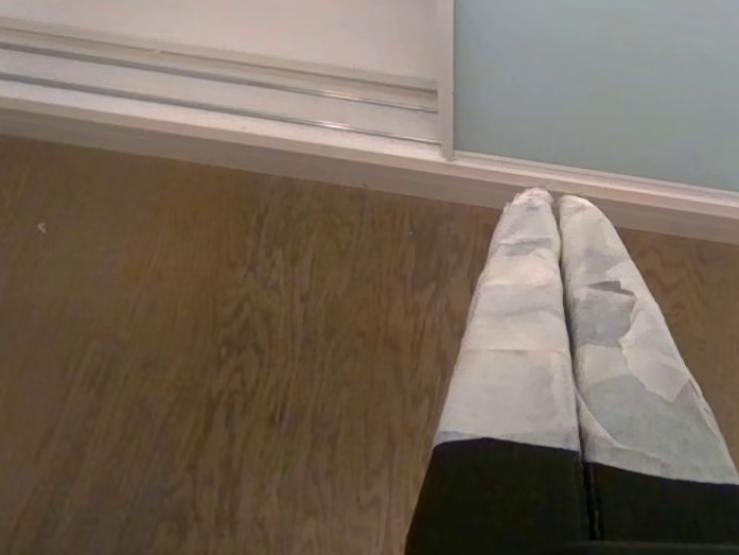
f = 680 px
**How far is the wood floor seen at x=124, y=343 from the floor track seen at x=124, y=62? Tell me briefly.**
Estimated: 13.0 inches.

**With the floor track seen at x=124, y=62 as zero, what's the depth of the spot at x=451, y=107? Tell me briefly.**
-7.5 inches.

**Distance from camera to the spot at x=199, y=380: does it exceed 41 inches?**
No

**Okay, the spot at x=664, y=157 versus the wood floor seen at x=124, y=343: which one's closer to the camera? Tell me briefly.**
The spot at x=664, y=157 is nearer.

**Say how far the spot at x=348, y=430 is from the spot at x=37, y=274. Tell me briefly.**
The distance is about 15.6 inches.

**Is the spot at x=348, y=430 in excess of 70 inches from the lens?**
No

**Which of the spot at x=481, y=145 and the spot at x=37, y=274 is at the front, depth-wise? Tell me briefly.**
That would be the spot at x=481, y=145.

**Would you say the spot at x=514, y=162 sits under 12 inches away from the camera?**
No

